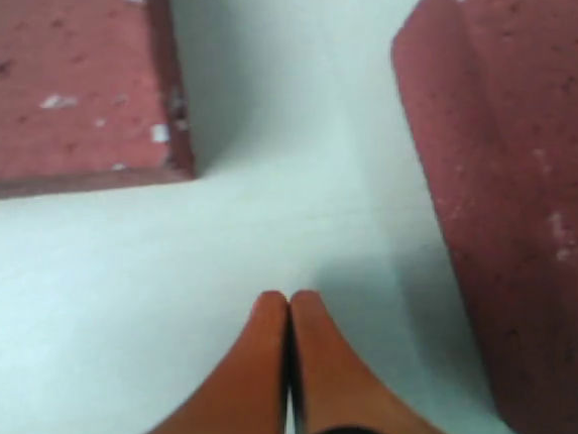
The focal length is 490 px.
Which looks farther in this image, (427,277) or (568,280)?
(427,277)

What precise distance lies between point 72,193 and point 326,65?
0.260 ft

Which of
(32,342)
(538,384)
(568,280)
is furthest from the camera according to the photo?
(32,342)

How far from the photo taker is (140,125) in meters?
0.088

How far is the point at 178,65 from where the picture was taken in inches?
5.07

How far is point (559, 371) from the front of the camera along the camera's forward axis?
0.104 m

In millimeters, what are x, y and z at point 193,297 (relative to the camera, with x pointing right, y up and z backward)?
(-27, -22, -139)

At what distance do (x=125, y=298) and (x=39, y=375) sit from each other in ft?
0.099

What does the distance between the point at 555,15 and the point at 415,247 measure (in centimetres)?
7.1

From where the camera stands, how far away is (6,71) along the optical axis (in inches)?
3.37

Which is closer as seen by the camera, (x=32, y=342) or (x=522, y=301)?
(x=522, y=301)

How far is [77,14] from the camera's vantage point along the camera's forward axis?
0.086 meters

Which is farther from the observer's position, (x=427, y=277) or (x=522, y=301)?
(x=427, y=277)

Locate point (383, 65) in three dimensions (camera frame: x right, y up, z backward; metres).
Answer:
(0.028, 0.044, -0.143)

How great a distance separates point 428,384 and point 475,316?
0.079 ft

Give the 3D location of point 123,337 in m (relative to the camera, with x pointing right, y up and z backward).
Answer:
(-0.045, -0.033, -0.137)

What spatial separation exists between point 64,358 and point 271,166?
0.077 m

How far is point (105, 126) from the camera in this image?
3.44 inches

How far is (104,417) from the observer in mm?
137

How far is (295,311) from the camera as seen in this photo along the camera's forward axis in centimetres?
10.5

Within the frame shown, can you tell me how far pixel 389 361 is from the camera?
5.67 inches

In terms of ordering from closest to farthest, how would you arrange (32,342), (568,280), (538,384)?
(568,280) < (538,384) < (32,342)

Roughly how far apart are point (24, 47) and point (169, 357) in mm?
87
